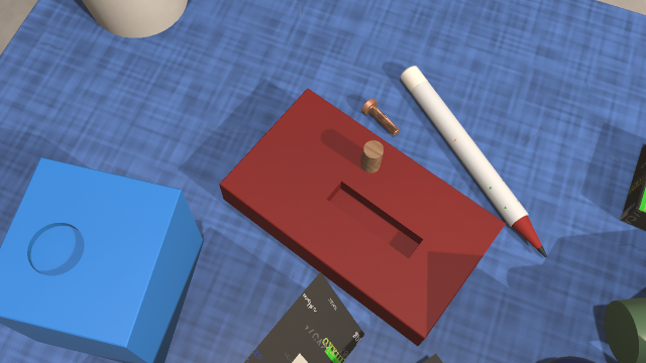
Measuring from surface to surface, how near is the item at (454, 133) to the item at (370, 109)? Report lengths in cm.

1.9

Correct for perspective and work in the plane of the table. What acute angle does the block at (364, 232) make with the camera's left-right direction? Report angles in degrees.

38

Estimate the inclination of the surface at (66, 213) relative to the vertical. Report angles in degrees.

90

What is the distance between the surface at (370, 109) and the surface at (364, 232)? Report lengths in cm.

7.8

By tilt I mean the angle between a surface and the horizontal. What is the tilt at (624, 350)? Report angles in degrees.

90

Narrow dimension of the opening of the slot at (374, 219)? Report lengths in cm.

1.3

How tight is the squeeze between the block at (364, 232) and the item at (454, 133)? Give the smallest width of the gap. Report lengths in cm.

0.8

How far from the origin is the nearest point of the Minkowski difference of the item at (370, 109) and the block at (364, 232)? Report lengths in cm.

1.3

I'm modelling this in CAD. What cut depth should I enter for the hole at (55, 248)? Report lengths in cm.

0.4

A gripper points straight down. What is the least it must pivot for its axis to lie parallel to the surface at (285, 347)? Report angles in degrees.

33

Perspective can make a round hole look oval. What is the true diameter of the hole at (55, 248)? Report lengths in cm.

2.2

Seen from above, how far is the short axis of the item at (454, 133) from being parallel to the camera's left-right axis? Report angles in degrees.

34

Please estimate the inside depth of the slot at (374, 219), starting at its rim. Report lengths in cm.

0.9

